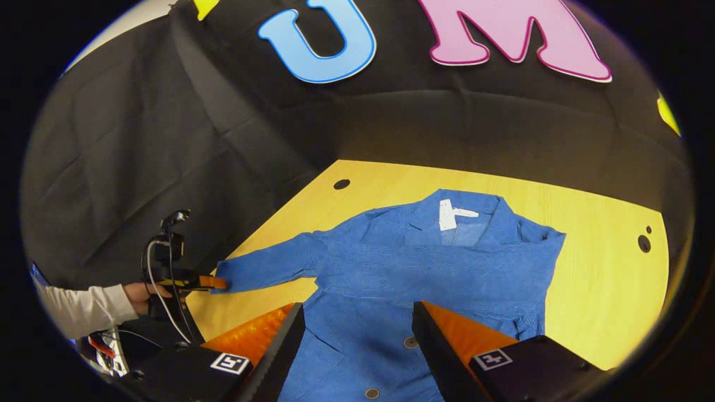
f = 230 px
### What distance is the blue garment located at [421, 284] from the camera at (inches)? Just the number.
12.7

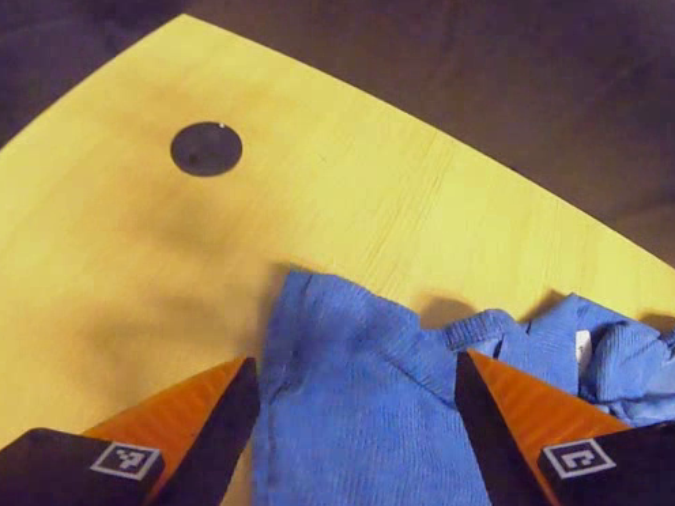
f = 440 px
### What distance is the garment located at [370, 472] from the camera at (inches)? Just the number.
10.7

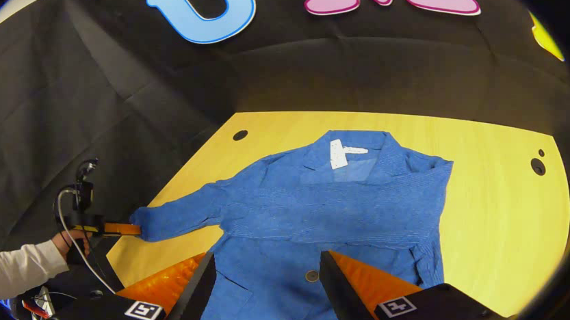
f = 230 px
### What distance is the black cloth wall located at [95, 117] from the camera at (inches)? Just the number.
25.6

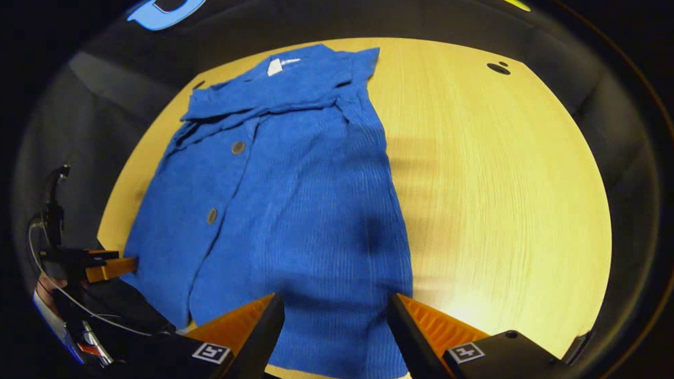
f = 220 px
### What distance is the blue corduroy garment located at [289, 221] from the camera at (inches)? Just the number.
7.9

